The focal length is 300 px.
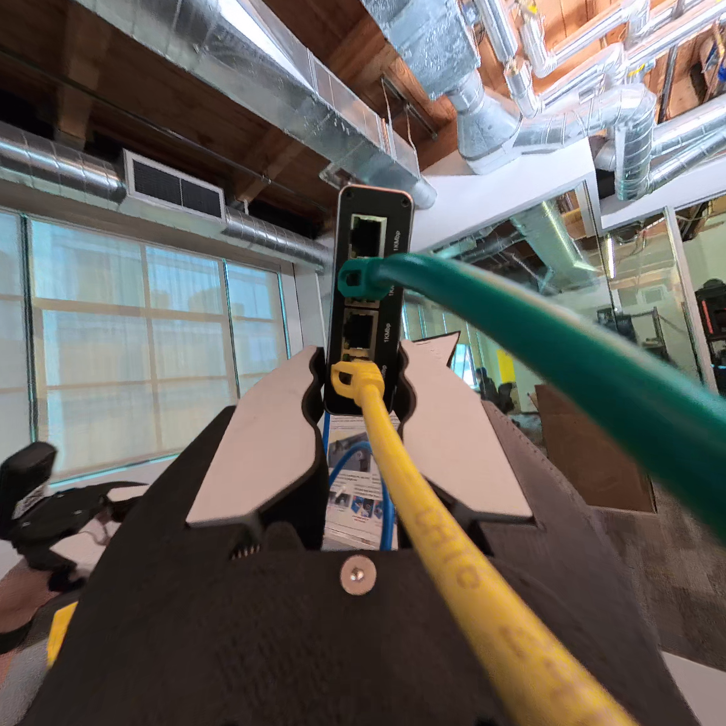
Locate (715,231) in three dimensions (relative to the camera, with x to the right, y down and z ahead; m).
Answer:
(5.300, -1.983, 4.583)

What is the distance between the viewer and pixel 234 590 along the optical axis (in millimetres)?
48

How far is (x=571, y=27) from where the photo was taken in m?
2.170

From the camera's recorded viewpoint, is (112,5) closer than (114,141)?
Yes

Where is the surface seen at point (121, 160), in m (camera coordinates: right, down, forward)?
(-1.670, -1.401, 2.107)

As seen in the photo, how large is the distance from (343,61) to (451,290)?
2844 mm

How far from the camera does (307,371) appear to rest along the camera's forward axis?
108mm

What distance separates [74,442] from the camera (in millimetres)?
2314

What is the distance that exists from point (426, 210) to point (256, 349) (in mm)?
2412

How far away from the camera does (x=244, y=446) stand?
7.9 centimetres

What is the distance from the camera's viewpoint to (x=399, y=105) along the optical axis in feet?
8.300

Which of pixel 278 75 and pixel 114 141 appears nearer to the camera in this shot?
pixel 278 75

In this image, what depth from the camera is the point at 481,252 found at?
4.265m

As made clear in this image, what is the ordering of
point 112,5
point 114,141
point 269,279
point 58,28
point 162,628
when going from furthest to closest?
point 269,279 > point 114,141 > point 58,28 > point 112,5 > point 162,628

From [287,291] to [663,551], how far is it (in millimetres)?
4072

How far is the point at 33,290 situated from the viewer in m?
2.291

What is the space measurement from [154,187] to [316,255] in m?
1.656
